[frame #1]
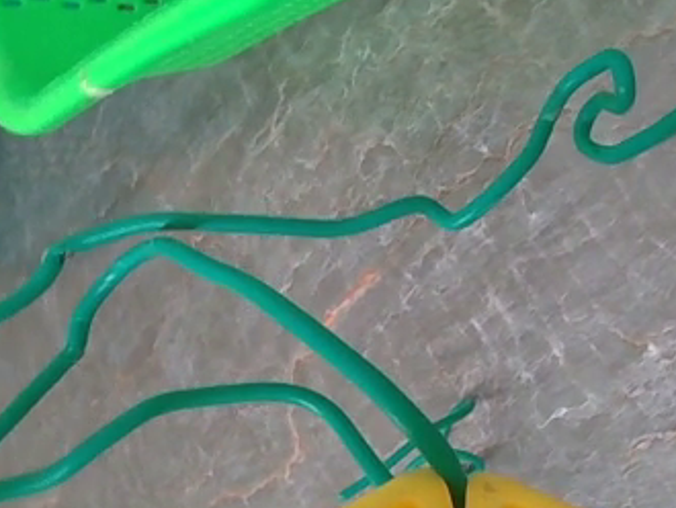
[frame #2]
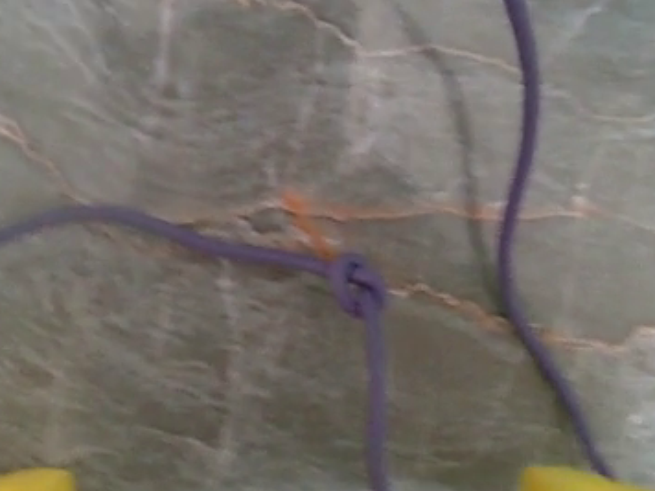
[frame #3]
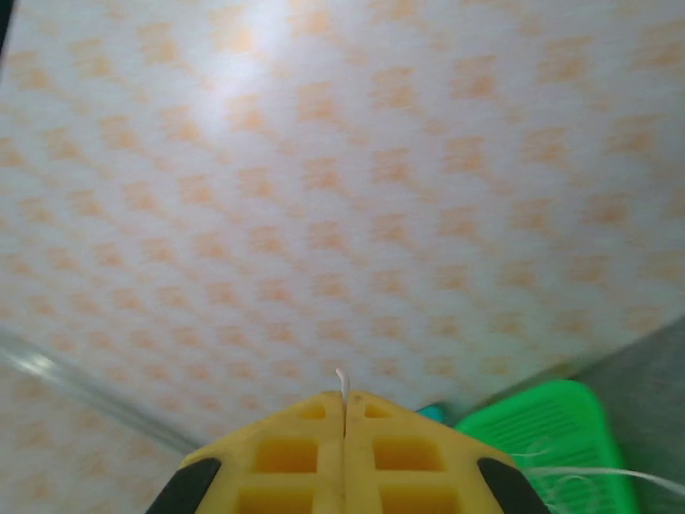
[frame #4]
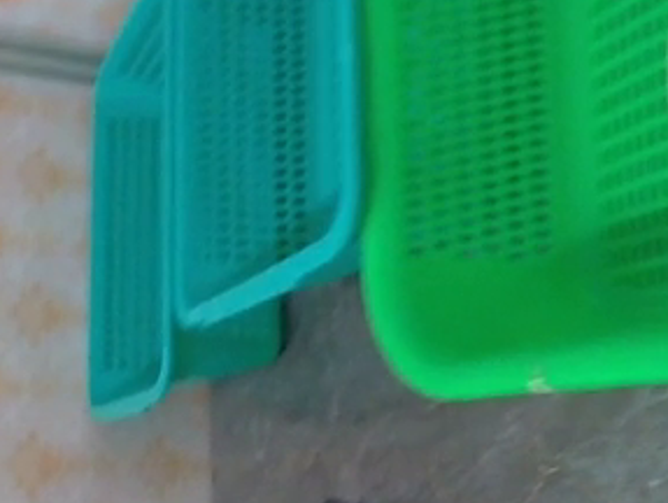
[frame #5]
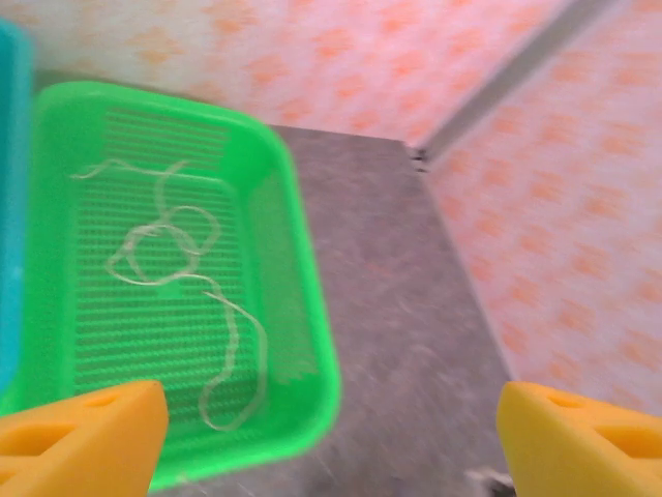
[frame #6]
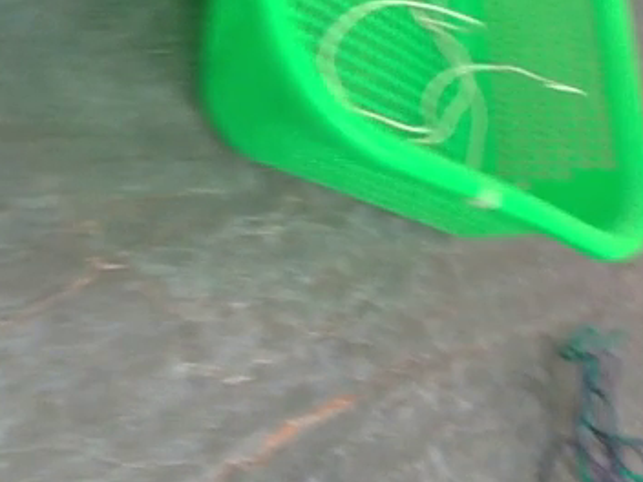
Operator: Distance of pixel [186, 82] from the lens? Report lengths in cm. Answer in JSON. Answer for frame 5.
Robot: {"value_cm": 52.6}
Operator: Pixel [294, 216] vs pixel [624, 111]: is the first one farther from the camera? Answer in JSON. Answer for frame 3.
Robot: {"value": true}
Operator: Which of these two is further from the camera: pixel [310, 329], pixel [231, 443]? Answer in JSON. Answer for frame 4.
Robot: {"value": "pixel [231, 443]"}
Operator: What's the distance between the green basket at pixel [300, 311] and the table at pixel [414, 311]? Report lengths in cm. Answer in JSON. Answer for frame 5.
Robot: {"value_cm": 25.4}
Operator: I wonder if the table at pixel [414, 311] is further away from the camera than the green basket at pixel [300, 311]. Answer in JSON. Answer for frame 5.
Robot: {"value": true}
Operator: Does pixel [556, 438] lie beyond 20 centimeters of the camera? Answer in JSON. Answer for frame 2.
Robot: {"value": false}
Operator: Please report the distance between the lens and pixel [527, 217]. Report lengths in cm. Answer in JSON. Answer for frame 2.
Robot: {"value_cm": 9.2}
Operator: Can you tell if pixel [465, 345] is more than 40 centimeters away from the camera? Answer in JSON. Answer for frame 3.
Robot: {"value": true}
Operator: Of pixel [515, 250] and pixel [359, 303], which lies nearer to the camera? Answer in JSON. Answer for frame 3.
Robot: {"value": "pixel [515, 250]"}
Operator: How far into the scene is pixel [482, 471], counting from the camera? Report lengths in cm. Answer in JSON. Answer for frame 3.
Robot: {"value_cm": 6.0}
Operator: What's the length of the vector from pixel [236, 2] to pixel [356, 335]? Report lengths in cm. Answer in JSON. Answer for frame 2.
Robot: {"value_cm": 4.3}
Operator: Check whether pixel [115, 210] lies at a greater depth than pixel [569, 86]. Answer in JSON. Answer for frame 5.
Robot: {"value": false}
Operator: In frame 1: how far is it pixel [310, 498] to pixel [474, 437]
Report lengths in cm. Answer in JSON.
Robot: {"value_cm": 11.0}
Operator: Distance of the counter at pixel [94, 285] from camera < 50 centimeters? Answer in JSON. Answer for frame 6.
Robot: {"value": true}
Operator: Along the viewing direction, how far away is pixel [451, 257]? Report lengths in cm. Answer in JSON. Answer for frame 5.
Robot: {"value_cm": 72.3}
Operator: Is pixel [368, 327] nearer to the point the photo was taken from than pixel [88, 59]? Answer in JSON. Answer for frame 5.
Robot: {"value": false}
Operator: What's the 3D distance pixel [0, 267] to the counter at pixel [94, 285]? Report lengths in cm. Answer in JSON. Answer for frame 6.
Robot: {"value_cm": 3.5}
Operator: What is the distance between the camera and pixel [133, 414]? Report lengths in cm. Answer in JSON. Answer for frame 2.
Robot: {"value_cm": 9.1}
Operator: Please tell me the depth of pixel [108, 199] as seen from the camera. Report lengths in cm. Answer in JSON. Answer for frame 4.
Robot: {"value_cm": 87.9}
